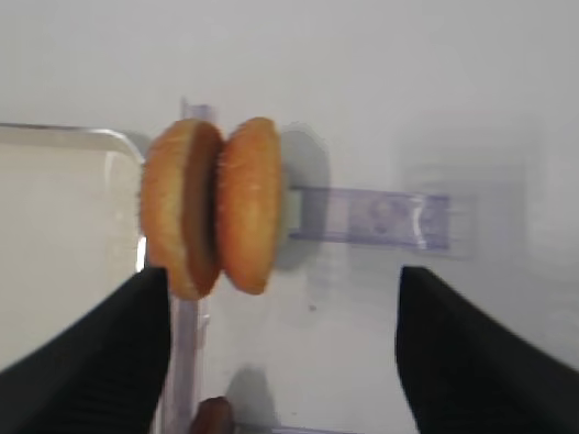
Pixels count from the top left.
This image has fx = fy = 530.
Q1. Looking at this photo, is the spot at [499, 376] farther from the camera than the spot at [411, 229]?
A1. No

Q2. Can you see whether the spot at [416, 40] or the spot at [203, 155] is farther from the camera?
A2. Out of the spot at [416, 40] and the spot at [203, 155], the one further from the camera is the spot at [416, 40].

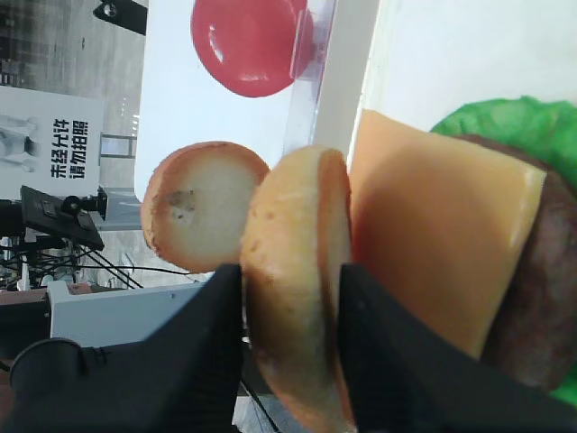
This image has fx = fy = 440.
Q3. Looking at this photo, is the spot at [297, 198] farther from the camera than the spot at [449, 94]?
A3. No

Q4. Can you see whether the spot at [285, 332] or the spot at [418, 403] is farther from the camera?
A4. Out of the spot at [285, 332] and the spot at [418, 403], the one further from the camera is the spot at [285, 332].

